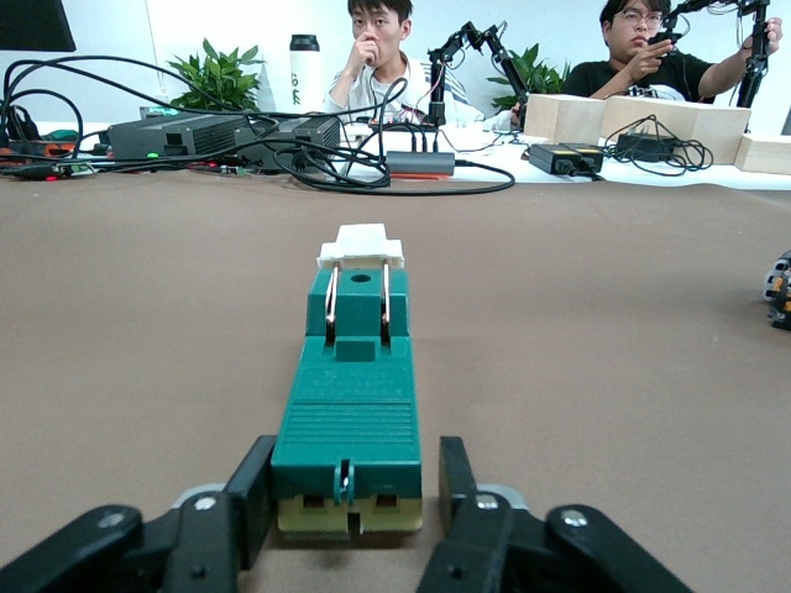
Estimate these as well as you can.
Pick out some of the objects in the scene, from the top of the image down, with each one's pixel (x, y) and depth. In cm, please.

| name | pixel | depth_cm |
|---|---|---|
| white bottle | [304, 52] | 107.4 |
| light wooden block | [560, 119] | 95.6 |
| light wooden block | [721, 130] | 80.6 |
| black power adapter | [643, 147] | 82.5 |
| light wooden block | [757, 153] | 77.6 |

